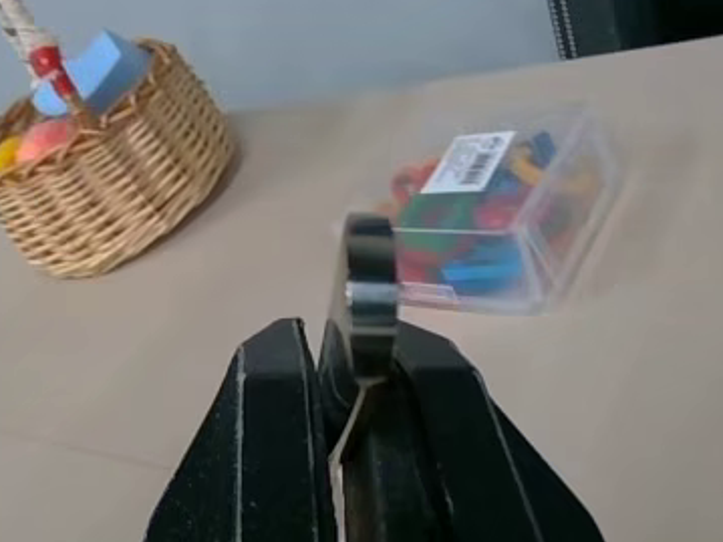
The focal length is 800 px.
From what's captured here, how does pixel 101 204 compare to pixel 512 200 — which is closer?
pixel 512 200

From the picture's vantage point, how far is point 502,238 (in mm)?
374

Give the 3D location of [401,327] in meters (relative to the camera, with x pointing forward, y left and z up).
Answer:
(0.087, -0.004, -0.006)

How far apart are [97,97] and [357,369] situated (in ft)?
1.770

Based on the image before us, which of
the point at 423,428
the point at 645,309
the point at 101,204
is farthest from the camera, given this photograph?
the point at 101,204

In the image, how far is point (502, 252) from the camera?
378 mm

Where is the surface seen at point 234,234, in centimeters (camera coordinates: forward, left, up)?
(54.1, 8.7, 2.5)

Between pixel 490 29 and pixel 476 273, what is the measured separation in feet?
1.471

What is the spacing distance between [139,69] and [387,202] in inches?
10.08

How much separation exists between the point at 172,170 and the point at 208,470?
503mm

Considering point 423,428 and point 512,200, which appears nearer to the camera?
point 423,428

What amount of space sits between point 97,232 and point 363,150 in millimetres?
195

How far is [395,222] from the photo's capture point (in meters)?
0.405

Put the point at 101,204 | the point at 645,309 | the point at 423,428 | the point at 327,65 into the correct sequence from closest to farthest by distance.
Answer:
1. the point at 423,428
2. the point at 645,309
3. the point at 101,204
4. the point at 327,65

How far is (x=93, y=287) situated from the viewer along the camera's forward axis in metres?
0.555

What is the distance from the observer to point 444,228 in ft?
1.269

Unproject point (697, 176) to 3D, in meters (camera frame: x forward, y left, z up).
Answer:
(0.427, -0.167, 0.048)

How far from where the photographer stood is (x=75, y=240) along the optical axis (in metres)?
0.543

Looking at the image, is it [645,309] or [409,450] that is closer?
[409,450]

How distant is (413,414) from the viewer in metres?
0.076

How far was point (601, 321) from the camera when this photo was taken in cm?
37.1

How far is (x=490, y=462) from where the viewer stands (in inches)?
2.70
